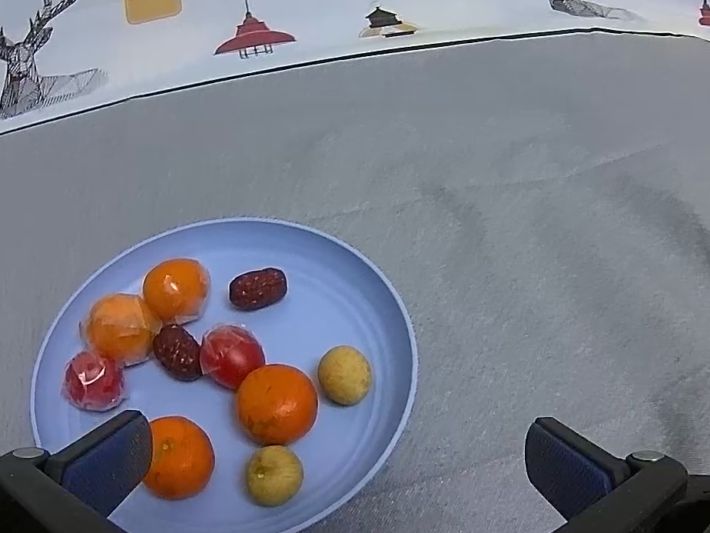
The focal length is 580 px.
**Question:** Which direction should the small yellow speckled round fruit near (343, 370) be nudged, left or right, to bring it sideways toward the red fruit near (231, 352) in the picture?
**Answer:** Left.

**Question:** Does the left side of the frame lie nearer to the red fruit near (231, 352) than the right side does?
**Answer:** Yes.

